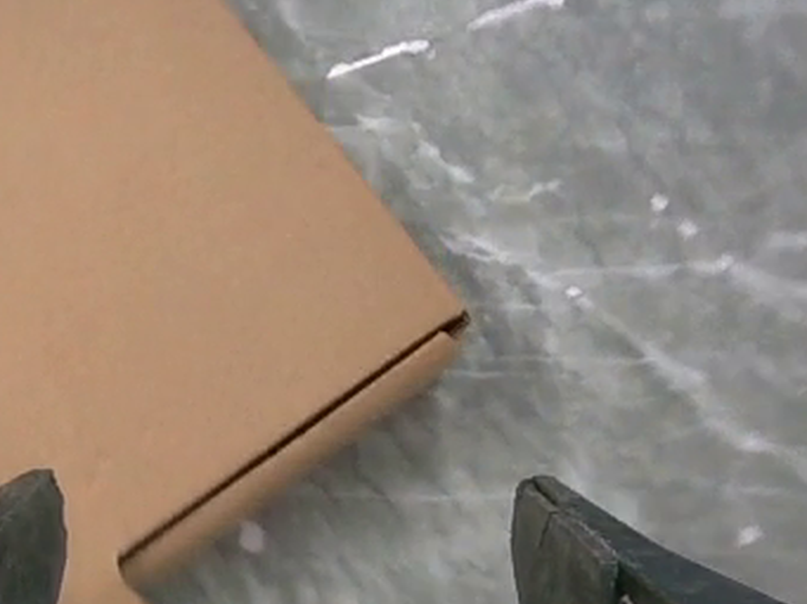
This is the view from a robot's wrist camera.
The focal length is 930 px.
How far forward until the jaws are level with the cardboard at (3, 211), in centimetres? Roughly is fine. Close to 8 centimetres.
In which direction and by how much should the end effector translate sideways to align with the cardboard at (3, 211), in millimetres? It comes to 68 millimetres left.
